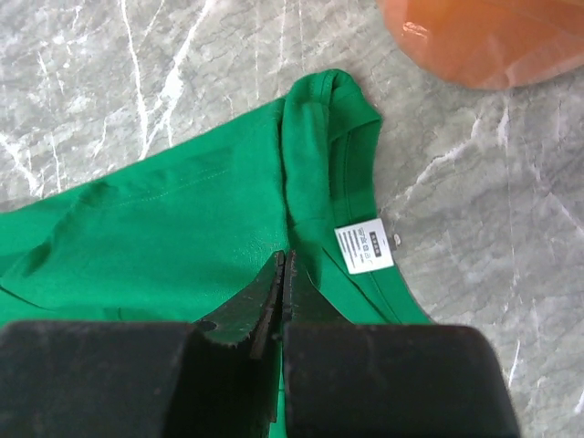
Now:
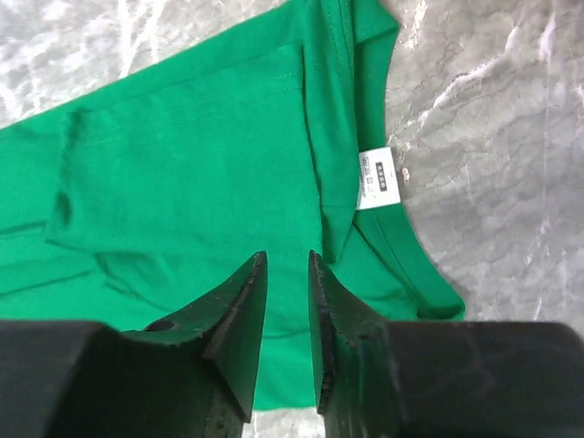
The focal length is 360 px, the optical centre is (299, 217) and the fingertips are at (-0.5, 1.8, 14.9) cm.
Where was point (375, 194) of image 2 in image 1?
[371, 260]
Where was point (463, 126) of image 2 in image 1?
[442, 198]
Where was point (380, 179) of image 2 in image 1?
[374, 246]
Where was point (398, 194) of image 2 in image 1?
[391, 258]
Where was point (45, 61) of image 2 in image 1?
[67, 147]
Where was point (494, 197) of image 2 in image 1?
[472, 256]
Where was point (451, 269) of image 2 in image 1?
[441, 319]
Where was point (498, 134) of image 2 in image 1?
[471, 204]
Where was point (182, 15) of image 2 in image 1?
[195, 108]
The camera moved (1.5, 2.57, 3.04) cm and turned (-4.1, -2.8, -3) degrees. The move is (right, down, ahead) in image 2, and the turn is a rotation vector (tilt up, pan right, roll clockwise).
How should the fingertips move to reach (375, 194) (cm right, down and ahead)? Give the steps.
In image 1: (371, 260)
Lens distortion: small
With the camera's turn undone = (371, 260) rotated by (4.1, 2.8, 3) degrees = (387, 239)
Disparity in y = 239 − 194 = 45 px
Pixels from centre = 239 − 217 = 22 px
Depth = (focal length × move down − pixels from centre × move ahead) ÷ disparity = (360 × 2.57 − 22 × 3.04) ÷ 45 = (925.2 − 66.88) ÷ 45 = 858.32 ÷ 45 = 19.1 cm
Right of the camera = (x − centre x) × depth ÷ focal length = (375 − 299) × 19.1 ÷ 360 = 4.0 cm
Down from the camera = (y − centre y) × depth ÷ focal length = (194 − 217) × 19.1 ÷ 360 = -1.2 cm
Offset = (right, down, depth) − fingertips = (4.0, -1.2, 19.1) − (-0.5, 1.8, 14.9) = (4.5, -3.0, 4.2) cm
Between the fingers? no
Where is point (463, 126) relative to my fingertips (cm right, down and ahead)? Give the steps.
In image 1: (442, 198)
Lens distortion: small
With the camera's turn undone = (442, 198) rotated by (4.1, 2.8, 3) degrees = (465, 180)
Disparity in y = 180 − 126 = 54 px
Pixels from centre = 180 − 217 = -37 px
Depth = (focal length × move down − pixels from centre × move ahead) ÷ disparity = (360 × 2.57 − (-37) × 3.04) ÷ 54 = (925.2 − (-112.48)) ÷ 54 = 1037.68 ÷ 54 = 19.2 cm
Right of the camera = (x − centre x) × depth ÷ focal length = (463 − 299) × 19.2 ÷ 360 = 8.7 cm
Down from the camera = (y − centre y) × depth ÷ focal length = (126 − 217) × 19.2 ÷ 360 = -4.9 cm
Offset = (right, down, depth) − fingertips = (8.7, -4.9, 19.2) − (-0.5, 1.8, 14.9) = (9.2, -6.7, 4.3) cm
Between the fingers? no
